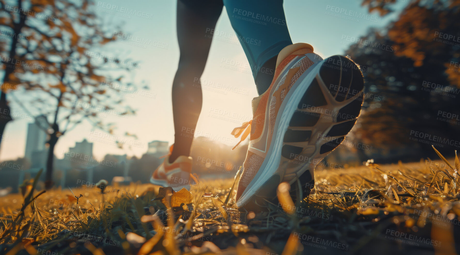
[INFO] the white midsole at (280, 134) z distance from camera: 36.2 cm
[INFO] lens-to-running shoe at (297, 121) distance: 33.8 cm
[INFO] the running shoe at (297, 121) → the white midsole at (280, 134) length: 3.5 cm
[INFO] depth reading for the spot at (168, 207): 33.4 cm
